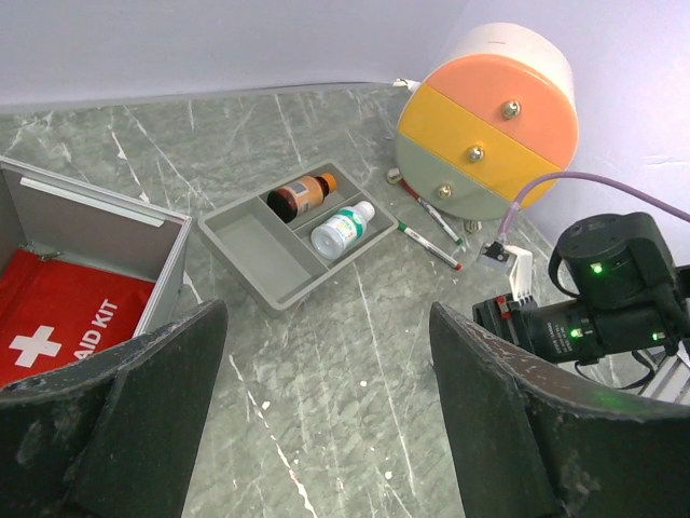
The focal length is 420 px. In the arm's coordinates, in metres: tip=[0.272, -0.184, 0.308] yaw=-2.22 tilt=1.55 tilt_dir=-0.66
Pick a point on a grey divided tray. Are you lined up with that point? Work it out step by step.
Grey divided tray: at (270, 254)
Going straight down, the gripper lands at: (225, 481)
Offset right in the picture ≈ 0.006 m
Offset up in the picture ≈ 0.255 m
Picture right, in the arm's axes = (cos(yaw), sin(yaw)) = (cos(-2.22), sin(-2.22)) = (-0.605, -0.797)
Picture up, in the arm's axes = (-sin(yaw), cos(yaw)) = (0.797, -0.605)
Move = offset right × picture right + offset up × picture up = 0.006 × (-0.605, -0.797) + 0.255 × (0.797, -0.605) = (0.200, -0.159) m
New position = tip + move = (0.272, -0.184) + (0.200, -0.159) = (0.472, -0.343) m
Distance to move = √(0.200² + (-0.159)²) = 0.256 m
Lined up (within 0.02 m)? 0.256 ≥ 0.02, so no
